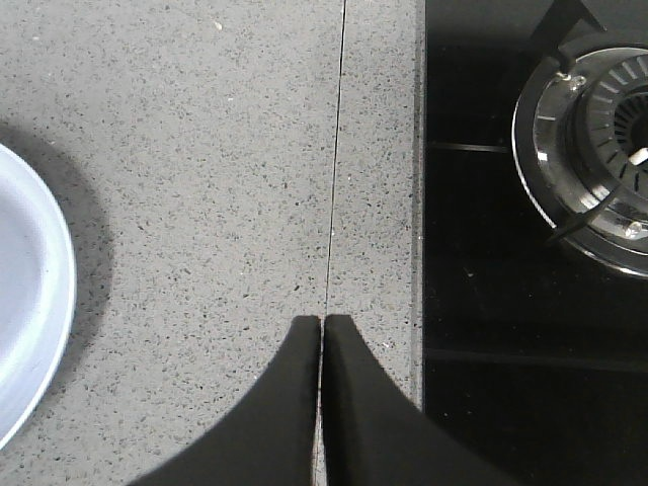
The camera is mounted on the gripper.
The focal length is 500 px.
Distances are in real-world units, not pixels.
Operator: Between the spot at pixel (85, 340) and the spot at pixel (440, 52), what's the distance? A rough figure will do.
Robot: Estimated: 31 cm.
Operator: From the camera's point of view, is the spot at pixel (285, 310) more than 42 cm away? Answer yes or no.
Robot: no
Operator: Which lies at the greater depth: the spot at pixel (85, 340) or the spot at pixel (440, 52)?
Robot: The spot at pixel (440, 52) is the farther one.
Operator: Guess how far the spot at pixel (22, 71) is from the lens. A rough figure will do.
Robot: The depth is 35 cm.
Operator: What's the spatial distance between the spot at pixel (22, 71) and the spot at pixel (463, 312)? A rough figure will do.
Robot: Estimated: 34 cm.
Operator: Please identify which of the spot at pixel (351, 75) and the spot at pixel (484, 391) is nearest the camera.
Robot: Pretty sure it's the spot at pixel (484, 391).
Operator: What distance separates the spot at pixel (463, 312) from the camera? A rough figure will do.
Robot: 31 cm.
